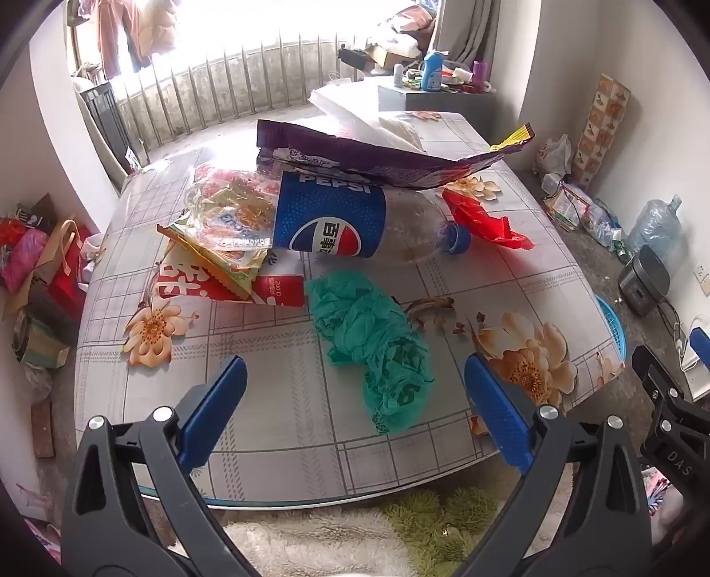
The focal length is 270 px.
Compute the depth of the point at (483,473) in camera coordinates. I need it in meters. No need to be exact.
0.14 meters
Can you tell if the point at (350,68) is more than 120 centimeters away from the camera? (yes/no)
Yes
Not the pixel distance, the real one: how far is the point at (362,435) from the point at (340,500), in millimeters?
52 millimeters
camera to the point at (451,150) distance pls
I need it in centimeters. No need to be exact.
40 centimeters
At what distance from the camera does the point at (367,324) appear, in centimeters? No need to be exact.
17 centimeters
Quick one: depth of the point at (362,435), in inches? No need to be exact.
7 inches
